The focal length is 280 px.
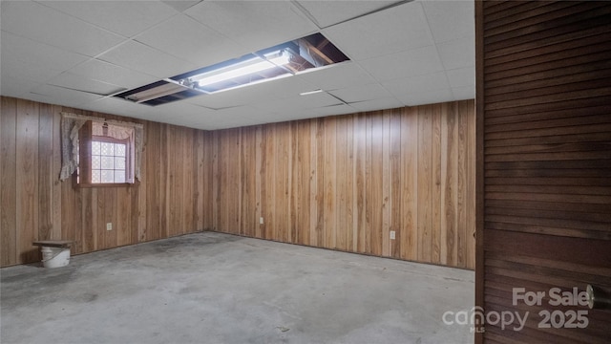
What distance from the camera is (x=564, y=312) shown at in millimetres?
823

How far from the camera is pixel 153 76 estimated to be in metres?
2.78

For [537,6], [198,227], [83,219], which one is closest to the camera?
[537,6]

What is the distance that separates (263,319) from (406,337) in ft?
3.61

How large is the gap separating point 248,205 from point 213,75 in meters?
3.14

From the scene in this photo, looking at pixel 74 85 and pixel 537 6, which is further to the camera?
pixel 74 85

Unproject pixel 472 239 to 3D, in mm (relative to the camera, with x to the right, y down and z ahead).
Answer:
(2097, 847, 3496)

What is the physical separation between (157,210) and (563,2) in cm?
575

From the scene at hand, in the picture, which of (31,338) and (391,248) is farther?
(391,248)

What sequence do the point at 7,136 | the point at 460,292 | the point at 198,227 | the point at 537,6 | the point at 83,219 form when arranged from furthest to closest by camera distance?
the point at 198,227, the point at 83,219, the point at 7,136, the point at 460,292, the point at 537,6

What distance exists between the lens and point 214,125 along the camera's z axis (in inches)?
215

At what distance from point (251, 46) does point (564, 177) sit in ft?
6.69

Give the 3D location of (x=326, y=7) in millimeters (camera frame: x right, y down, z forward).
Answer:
(127, -974, 1643)

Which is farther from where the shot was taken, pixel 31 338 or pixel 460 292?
pixel 460 292

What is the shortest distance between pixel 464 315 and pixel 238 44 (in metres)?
2.89

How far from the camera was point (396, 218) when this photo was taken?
13.0 feet

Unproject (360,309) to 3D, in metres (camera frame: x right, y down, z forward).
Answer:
(0.48, 1.21, 2.45)

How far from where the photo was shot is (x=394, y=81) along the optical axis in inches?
114

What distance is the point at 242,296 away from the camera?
2.68 meters

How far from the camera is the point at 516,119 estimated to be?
36.7 inches

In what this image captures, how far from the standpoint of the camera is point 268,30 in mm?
1909

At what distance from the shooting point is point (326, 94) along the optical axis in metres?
3.37

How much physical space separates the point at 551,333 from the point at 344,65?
2250 mm
